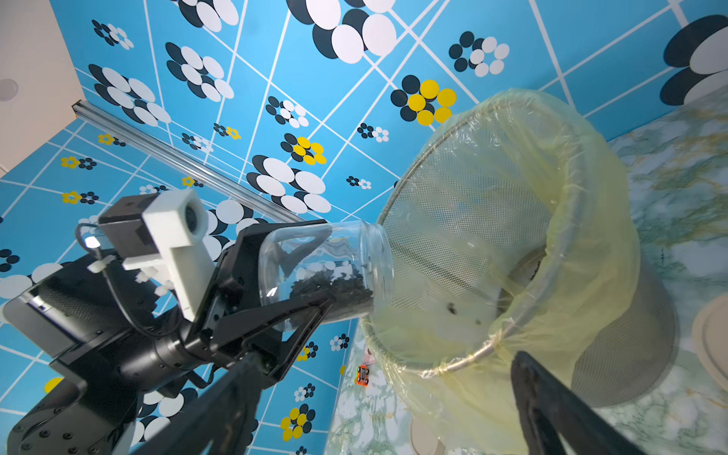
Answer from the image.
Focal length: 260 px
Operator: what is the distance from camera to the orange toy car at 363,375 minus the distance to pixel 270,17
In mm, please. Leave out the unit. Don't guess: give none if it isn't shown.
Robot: 271
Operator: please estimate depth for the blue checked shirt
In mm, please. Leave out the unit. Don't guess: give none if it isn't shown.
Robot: none
